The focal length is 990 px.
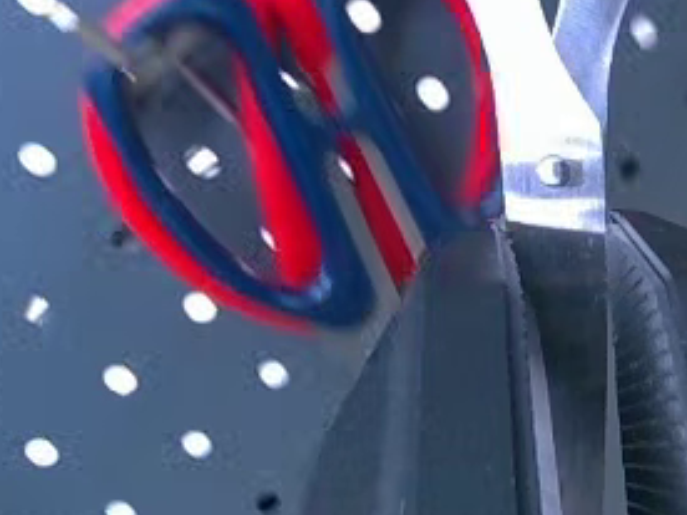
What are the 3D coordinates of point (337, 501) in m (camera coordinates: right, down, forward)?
(0.000, 0.016, 0.066)

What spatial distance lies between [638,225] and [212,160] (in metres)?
0.13

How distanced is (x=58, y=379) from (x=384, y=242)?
0.257 feet

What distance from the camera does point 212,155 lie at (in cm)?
20.7

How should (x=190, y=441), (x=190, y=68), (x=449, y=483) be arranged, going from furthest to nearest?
(x=190, y=441) > (x=190, y=68) > (x=449, y=483)

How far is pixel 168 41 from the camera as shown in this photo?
195 mm

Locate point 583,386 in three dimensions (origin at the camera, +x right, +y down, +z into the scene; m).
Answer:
(0.024, 0.013, 0.099)

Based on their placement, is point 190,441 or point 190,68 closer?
point 190,68

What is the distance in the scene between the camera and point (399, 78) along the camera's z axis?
205 millimetres

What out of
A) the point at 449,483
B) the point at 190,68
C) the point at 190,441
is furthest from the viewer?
the point at 190,441

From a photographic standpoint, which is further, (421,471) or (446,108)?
(446,108)

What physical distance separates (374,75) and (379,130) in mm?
11

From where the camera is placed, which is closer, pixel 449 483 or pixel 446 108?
pixel 449 483

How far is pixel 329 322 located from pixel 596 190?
0.404ft

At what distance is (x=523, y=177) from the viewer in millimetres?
99

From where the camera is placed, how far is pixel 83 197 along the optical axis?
0.702 ft

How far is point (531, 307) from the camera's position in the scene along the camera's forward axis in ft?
0.33

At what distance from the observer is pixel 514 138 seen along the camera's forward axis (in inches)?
3.86

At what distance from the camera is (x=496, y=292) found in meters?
0.08

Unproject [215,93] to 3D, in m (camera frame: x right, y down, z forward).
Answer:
(-0.025, -0.033, 0.201)

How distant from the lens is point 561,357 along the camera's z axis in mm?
99
